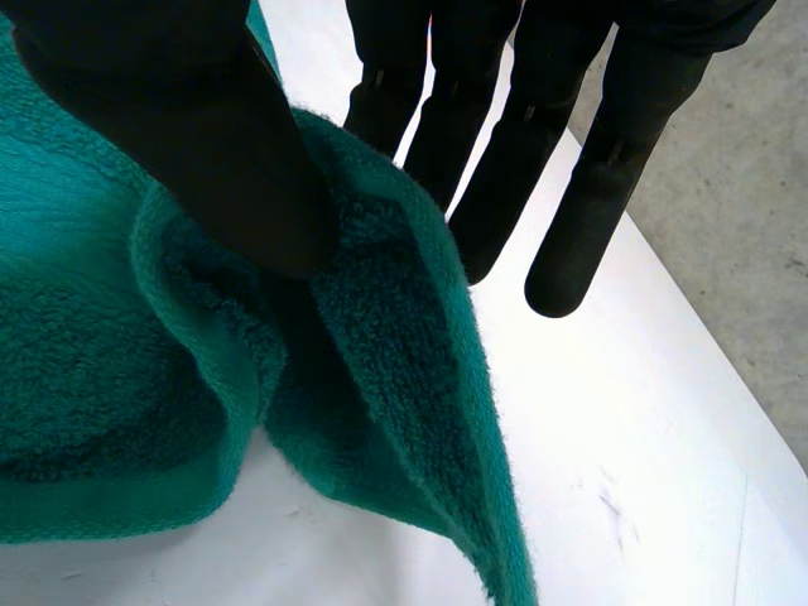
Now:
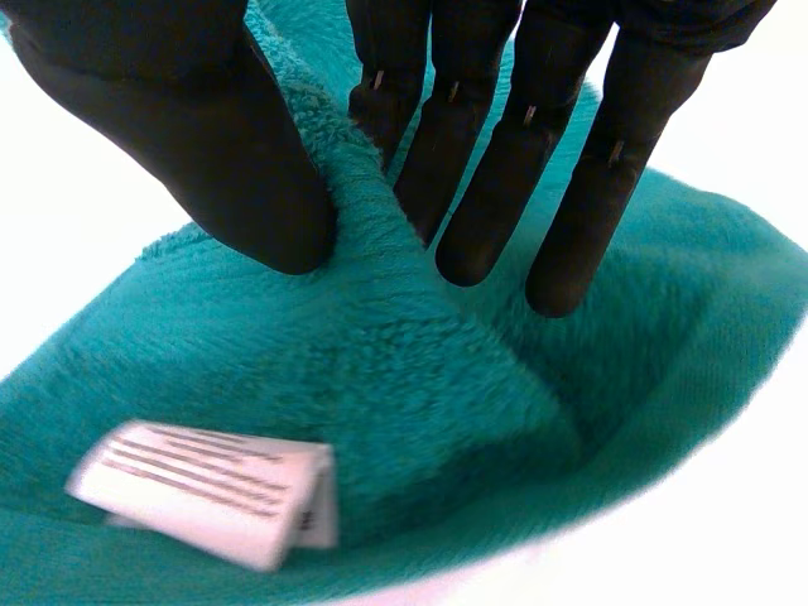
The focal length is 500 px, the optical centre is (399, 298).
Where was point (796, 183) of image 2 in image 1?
[603, 375]
